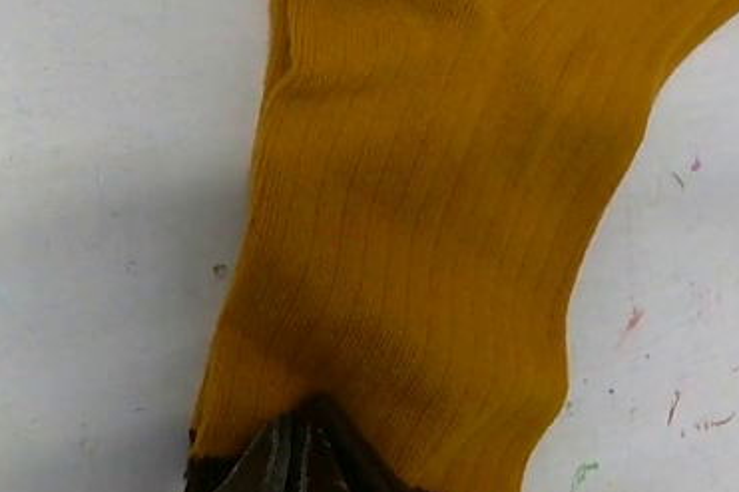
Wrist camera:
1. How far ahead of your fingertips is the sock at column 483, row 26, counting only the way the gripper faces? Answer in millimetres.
About 72 mm.
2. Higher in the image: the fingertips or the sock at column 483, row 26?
The sock at column 483, row 26.
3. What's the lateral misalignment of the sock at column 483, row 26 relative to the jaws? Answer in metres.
0.037 m right.
